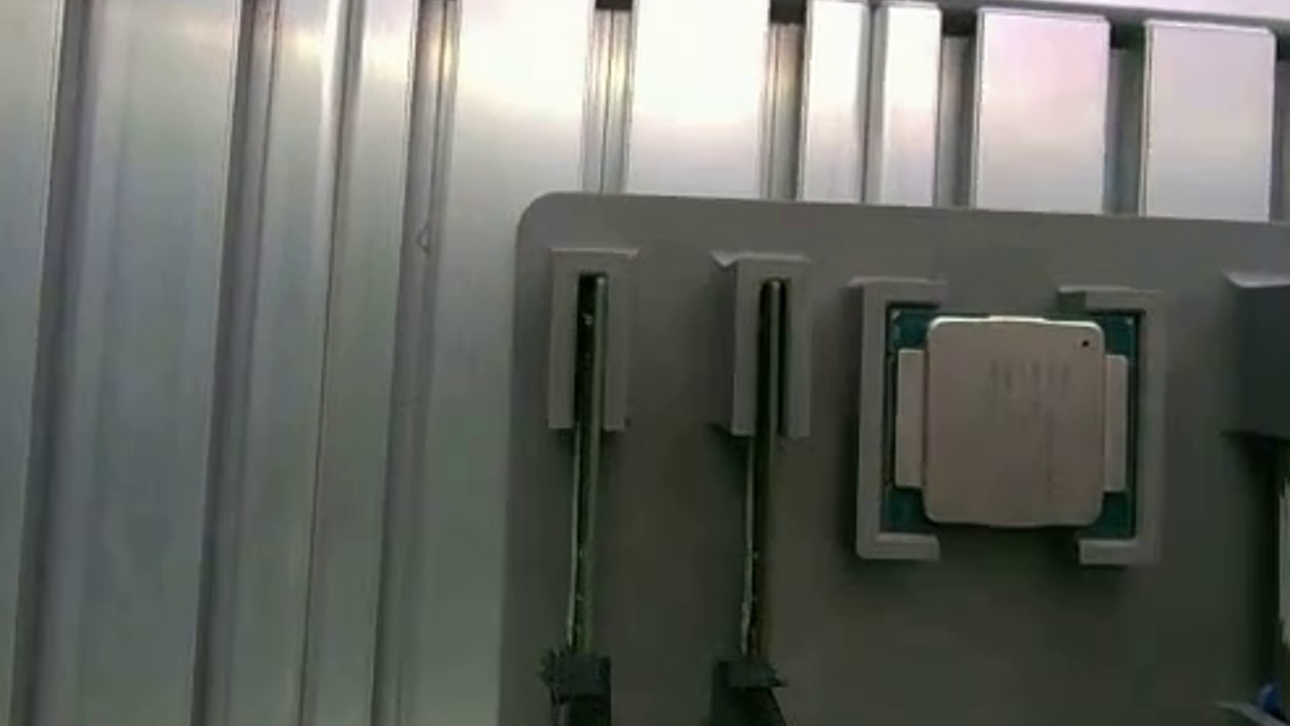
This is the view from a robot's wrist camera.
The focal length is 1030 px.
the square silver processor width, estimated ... 1.5 inches
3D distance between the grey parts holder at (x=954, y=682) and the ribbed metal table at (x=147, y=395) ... 7.4 inches
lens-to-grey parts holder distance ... 8.7 inches
